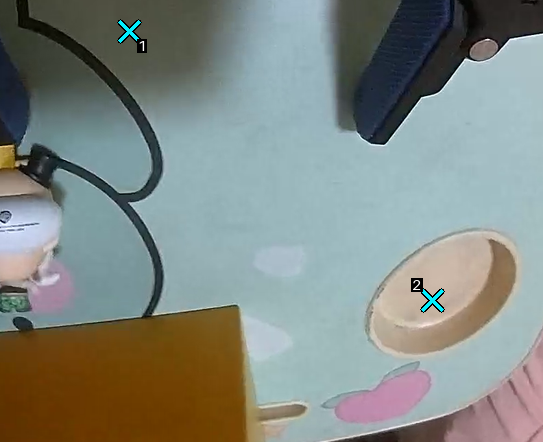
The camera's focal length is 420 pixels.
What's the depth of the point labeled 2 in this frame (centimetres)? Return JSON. {"answer_cm": 18.9}
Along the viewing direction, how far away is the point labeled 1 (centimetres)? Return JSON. {"answer_cm": 10.1}
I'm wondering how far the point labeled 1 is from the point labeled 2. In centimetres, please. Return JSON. {"answer_cm": 16.8}
